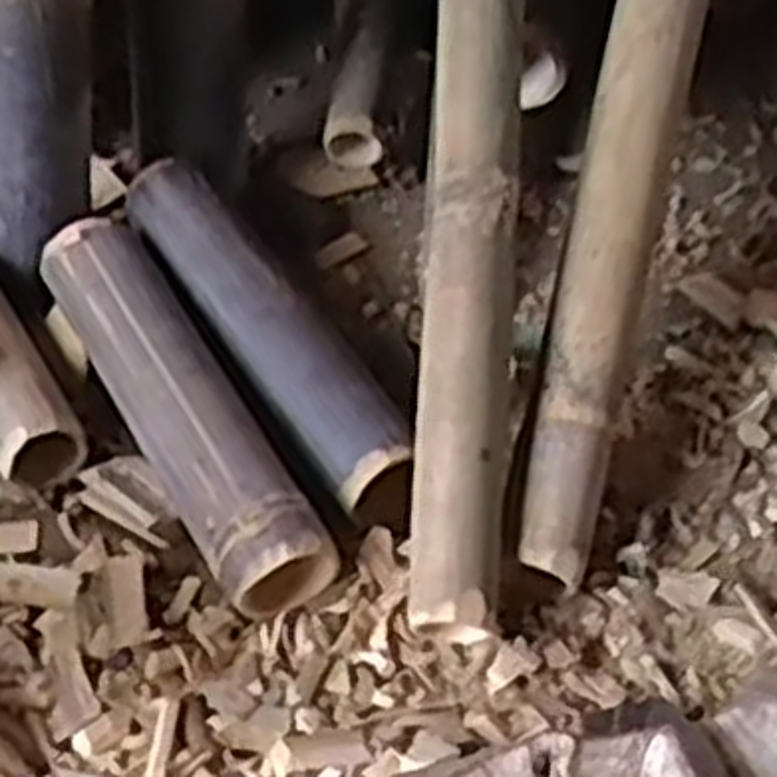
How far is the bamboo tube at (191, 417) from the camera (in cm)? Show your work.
Edge pixels: (66, 228), (303, 606)
Real size ≈ 24.5 cm
Apparent size = √((303 − 66)² + (606 − 228)²) = 446 px
Focal length ≈ 1360 px
Distance from the camera = focal length × real size ÷ apparent size = 1360 × 24.5 ÷ 446 = 74.7 cm
